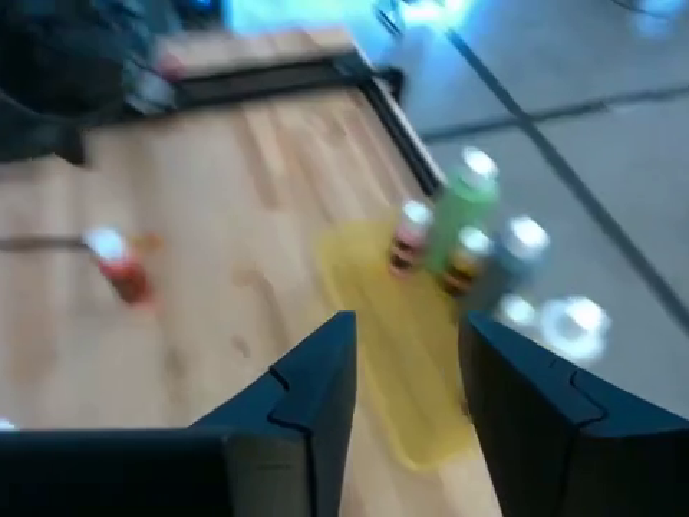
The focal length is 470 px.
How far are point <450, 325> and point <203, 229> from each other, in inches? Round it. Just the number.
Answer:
12
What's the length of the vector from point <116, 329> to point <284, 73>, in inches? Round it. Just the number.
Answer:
18
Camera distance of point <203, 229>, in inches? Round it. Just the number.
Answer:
22
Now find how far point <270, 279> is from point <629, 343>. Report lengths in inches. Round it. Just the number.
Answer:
55
